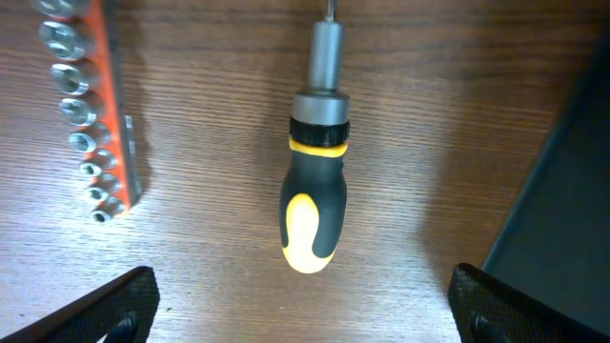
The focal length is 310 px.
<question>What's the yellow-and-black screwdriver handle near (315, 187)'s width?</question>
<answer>1 inch.</answer>
